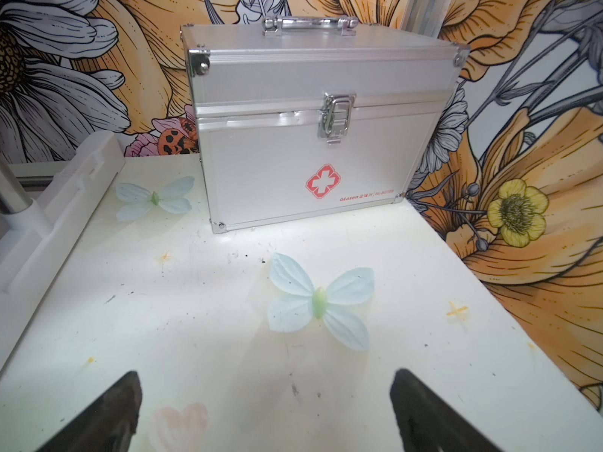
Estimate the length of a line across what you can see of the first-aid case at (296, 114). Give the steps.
True size ≈ 25.5 cm
Edges: (197, 130), (454, 90)
Size in the image = sqrt((454 - 197)^2 + (130 - 90)^2) = 260 px
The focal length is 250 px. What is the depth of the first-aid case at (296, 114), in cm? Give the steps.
Distance = focal length * true size / size in the image = 250 * 25.5 / 260 = 24.5 cm
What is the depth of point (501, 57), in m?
0.274
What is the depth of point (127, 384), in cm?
8.3
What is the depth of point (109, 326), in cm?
21.2
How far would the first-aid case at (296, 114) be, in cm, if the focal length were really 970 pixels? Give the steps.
Distance = focal length * true size / size in the image = 970 * 25.5 / 260 = 95.1 cm
